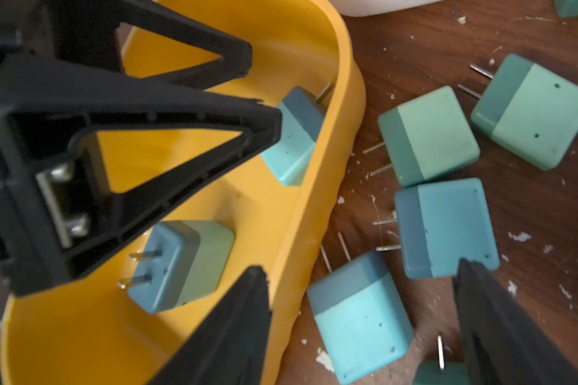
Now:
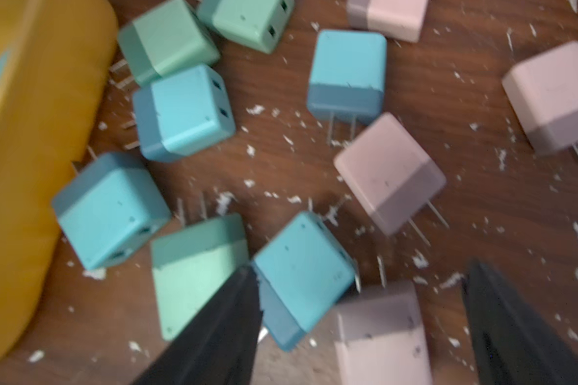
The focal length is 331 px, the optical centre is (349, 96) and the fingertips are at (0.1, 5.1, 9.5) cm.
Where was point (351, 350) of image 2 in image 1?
out of view
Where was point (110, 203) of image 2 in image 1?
[370, 322]
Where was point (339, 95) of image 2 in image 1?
out of view
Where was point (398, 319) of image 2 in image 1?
out of view
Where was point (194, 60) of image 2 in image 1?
[464, 170]
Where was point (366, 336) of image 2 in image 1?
out of view
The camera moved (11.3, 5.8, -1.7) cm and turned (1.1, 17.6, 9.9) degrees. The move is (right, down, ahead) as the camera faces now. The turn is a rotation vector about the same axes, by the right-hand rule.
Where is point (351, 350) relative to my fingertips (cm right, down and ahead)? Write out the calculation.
Same point in image 1: out of view, so can't triangulate
Depth by eye ≈ 15.7 cm
Right of the camera ≈ 0.0 cm
Down from the camera ≈ 11.3 cm
From the fingertips = (right, down, depth) - fingertips = (0.0, 11.3, 15.7) - (0.1, 5.1, 9.5) = (-0.1, 6.2, 6.2) cm
Would the fingertips close on that exact spot? no
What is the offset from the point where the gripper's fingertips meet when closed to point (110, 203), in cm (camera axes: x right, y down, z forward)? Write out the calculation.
Same point in image 1: (370, 322)
Lens distortion: small
Without the rotation = (370, 322) rotated by (-1.1, -17.6, -9.9) degrees = (308, 335)
Parallax in x = 308 - 110 = 198 px
Pixels from centre = 308 - 349 = -41 px
Depth = (focal length × move right - pixels from centre × move ahead) / parallax = (331 × 11.3 - (-41) × (-1.7)) / 198 = (3740.3 - 69.7) / 198 = 3670.6 / 198 = 18.5 cm
Right of the camera ≈ -13.5 cm
Down from the camera ≈ 5.6 cm
From the fingertips = (right, down, depth) - fingertips = (-13.5, 5.6, 18.5) - (0.1, 5.1, 9.5) = (-13.6, 0.5, 9.0) cm
Would the fingertips close on that exact spot? no
